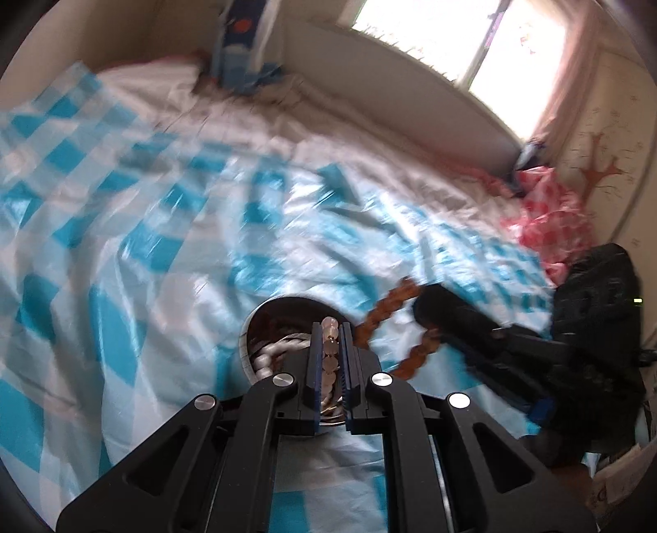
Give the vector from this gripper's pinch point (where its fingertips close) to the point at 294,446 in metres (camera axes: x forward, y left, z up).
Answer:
(0.010, 0.022, -0.088)

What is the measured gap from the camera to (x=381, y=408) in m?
0.07

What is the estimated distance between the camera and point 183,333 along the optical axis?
15.8 cm

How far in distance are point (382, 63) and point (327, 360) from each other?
1087 millimetres

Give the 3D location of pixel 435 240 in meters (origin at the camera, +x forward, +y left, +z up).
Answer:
(0.475, -0.221, 0.054)

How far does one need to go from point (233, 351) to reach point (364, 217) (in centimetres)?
31.5

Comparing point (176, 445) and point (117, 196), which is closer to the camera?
point (176, 445)

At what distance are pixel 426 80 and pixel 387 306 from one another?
1127mm

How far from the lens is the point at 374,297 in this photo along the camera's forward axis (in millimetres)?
286

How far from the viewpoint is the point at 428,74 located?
30.89 inches

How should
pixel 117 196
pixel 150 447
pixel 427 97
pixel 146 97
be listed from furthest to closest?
pixel 427 97 → pixel 146 97 → pixel 117 196 → pixel 150 447

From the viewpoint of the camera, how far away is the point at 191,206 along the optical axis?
0.911 ft

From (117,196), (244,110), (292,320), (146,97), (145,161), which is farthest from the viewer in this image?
(244,110)

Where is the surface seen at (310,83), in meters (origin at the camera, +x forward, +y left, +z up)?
(0.774, 0.061, 0.698)

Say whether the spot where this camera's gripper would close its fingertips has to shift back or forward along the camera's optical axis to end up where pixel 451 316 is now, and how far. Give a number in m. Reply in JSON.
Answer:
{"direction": "back", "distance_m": 0.030}

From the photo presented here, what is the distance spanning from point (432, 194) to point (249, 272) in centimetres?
64.0

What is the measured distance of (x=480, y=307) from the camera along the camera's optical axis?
12.47 inches

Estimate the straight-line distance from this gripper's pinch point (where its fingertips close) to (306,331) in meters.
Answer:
0.06

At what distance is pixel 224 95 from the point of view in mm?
592

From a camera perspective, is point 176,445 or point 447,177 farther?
point 447,177

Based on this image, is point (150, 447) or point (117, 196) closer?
point (150, 447)

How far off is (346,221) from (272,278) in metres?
0.20

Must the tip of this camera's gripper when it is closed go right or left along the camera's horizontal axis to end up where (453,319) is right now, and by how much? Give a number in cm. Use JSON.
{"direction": "right", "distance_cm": 5.6}

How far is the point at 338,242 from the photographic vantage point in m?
0.34

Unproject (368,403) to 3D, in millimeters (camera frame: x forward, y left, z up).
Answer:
(72, -13, -44)

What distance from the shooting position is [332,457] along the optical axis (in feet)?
0.47

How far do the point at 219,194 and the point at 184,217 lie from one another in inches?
3.15
